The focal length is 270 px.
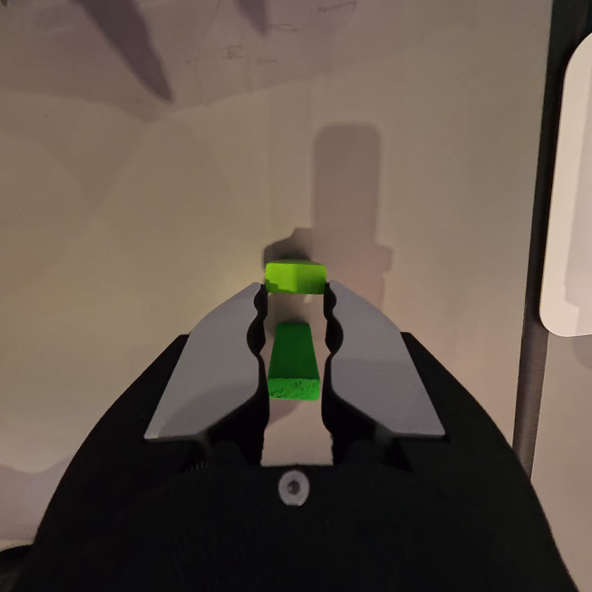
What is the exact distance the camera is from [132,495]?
0.170 feet

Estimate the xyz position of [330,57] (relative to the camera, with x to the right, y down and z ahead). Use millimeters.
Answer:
(24, -166, 190)

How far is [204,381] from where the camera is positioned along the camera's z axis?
7.6 cm

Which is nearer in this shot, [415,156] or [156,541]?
[156,541]

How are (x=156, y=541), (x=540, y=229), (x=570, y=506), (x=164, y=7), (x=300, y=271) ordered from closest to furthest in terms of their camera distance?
(x=156, y=541) < (x=300, y=271) < (x=164, y=7) < (x=540, y=229) < (x=570, y=506)

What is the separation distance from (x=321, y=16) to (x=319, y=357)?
250 millimetres

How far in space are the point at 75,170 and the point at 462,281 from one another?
0.318 metres

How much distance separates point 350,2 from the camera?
18.3 centimetres

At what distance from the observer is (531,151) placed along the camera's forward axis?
204mm

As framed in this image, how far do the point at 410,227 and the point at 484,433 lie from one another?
0.182 metres

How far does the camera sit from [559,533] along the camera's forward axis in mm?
283

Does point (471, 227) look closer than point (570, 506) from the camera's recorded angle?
Yes

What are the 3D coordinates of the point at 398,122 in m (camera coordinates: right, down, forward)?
(0.076, -0.127, 0.199)

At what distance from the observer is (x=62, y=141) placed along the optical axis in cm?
20.0

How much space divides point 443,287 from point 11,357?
0.379 m

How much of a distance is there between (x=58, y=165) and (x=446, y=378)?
28.1 cm

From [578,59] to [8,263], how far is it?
45.0 centimetres

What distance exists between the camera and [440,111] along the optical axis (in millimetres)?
198

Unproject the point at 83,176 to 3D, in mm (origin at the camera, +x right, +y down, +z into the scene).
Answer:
(-160, -89, 205)

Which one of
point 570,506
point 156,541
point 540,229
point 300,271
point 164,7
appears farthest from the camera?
point 570,506

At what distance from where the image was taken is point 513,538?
0.150ft

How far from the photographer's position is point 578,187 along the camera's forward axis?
205 millimetres
